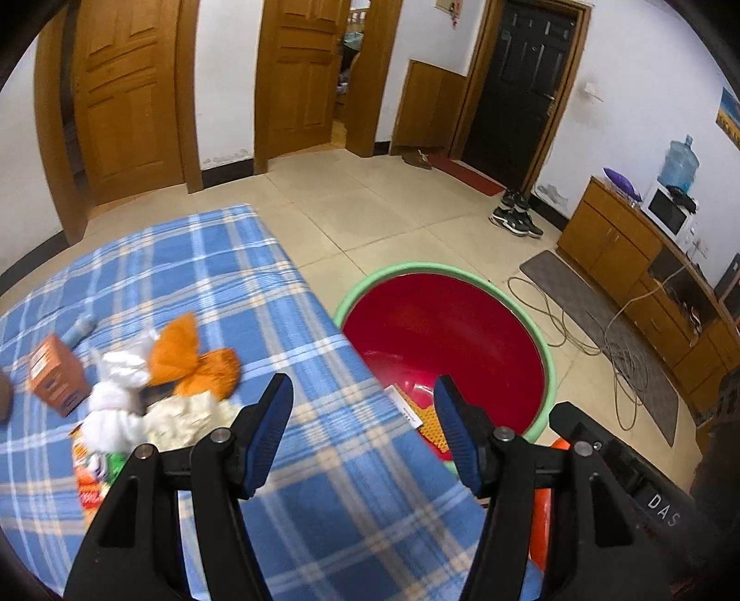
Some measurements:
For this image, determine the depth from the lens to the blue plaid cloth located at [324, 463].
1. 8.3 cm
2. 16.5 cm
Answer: 2
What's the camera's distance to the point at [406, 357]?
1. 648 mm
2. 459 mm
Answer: 2
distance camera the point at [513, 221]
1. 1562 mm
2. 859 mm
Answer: 1
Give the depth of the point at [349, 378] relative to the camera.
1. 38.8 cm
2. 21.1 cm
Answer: 2
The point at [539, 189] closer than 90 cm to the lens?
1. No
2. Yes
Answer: 1
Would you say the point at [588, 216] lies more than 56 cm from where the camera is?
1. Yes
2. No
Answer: 1
